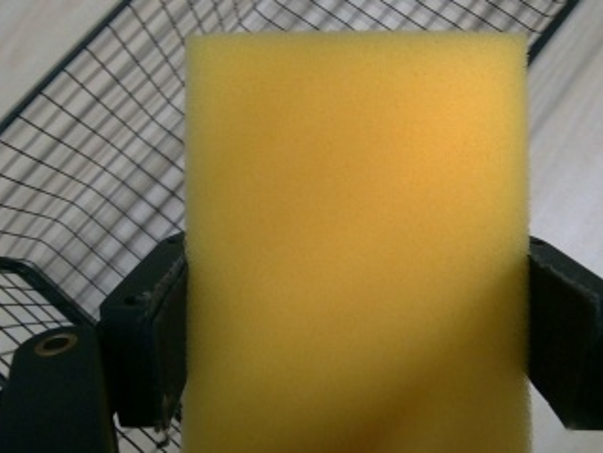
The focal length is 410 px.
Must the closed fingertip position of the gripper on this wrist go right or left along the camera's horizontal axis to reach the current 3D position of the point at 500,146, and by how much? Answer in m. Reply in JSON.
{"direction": "right", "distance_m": 0.023}

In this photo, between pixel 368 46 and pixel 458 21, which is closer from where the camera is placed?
pixel 368 46

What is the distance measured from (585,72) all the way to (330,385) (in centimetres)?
25.6

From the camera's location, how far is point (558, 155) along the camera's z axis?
0.23 meters

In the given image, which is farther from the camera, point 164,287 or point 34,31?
point 34,31

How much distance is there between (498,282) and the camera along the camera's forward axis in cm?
7.4

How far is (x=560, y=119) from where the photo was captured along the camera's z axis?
0.754 ft

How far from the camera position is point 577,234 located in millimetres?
219

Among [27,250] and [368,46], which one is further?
[27,250]

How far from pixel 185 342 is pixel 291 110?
0.05 meters

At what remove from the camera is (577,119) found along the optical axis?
229 mm

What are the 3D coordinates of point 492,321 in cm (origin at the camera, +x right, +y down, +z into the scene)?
(3.5, 1.8, 7.5)

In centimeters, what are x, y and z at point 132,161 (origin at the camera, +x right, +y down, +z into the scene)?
(-9.6, -3.7, 23.6)

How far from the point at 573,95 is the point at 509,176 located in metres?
0.21

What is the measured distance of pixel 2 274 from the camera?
0.22 meters

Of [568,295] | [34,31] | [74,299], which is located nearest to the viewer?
[568,295]

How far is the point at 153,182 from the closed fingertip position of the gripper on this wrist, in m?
0.16

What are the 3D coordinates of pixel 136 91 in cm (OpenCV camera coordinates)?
(-9.8, -8.0, 24.5)

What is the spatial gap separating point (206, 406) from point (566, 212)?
222mm

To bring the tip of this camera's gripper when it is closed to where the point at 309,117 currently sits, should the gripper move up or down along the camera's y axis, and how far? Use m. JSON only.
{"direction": "up", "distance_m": 0.027}

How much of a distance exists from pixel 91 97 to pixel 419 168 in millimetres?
237

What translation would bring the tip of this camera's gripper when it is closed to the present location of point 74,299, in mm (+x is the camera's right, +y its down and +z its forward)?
(-137, 32, 112)

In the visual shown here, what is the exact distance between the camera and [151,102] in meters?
0.24

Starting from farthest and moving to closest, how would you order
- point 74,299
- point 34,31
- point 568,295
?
point 34,31, point 74,299, point 568,295

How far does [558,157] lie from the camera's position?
22.6 cm

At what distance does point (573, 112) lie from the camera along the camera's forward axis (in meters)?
0.23

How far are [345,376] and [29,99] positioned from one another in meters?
0.17
